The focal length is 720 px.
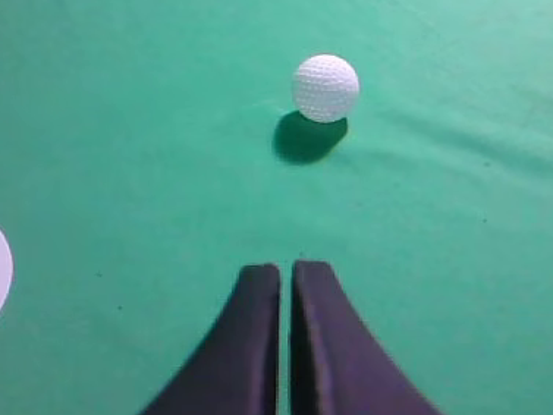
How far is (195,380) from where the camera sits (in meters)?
0.084

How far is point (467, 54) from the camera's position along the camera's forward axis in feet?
1.555

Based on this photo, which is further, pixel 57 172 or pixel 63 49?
pixel 63 49

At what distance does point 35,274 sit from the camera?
368 millimetres

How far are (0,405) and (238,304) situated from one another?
10.07 inches

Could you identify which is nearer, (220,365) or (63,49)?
(220,365)

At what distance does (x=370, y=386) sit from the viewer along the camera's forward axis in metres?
0.084

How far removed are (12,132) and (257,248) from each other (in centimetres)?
18.2

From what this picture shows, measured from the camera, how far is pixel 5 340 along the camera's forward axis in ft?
1.122

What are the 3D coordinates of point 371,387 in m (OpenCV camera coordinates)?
(0.011, 0.020, 0.083)

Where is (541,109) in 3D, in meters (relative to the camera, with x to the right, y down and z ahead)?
(0.160, -0.059, 0.432)

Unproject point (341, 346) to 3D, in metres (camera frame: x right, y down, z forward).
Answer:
(0.008, 0.017, 0.091)

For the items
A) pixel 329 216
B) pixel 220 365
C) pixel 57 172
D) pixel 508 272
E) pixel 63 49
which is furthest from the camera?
pixel 63 49

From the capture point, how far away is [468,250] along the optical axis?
14.33 inches

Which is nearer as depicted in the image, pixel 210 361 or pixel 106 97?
pixel 210 361

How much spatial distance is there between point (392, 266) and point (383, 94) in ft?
0.441

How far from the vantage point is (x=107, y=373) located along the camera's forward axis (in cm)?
32.9

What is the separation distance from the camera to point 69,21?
529 millimetres

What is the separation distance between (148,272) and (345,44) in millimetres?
220

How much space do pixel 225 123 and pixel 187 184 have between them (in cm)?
5.5

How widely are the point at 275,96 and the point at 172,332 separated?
177mm

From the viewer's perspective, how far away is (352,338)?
0.094m

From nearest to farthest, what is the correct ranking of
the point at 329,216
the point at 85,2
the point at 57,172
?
the point at 329,216, the point at 57,172, the point at 85,2
